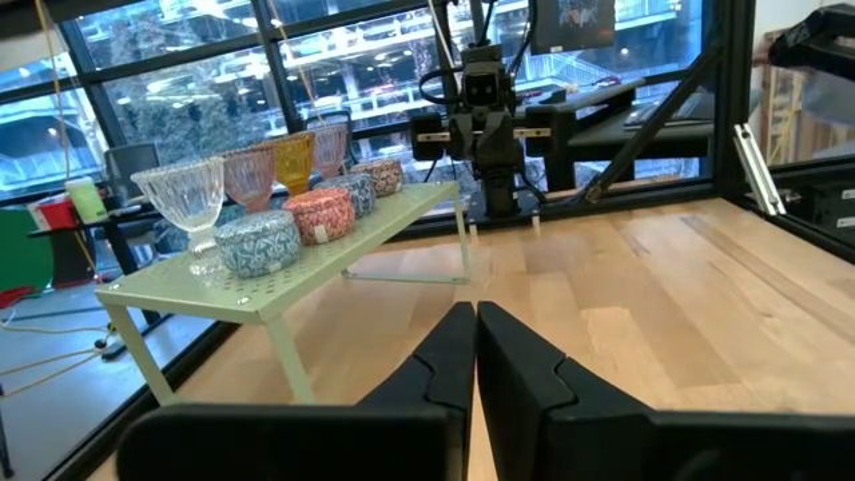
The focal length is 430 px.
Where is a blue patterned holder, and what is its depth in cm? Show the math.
Location: (257, 239)
Opposite edges: (222, 256), (297, 231)
Span in the image = sqrt((297 - 222)^2 + (256 - 231)^2) = 79 px
Physical span: about 5.8 cm
Depth = focal length * physical span / span in the image = 430 * 5.8 / 79 = 31.6 cm
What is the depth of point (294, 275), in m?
0.326
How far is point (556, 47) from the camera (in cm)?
116.4
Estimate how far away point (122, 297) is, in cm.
36.0
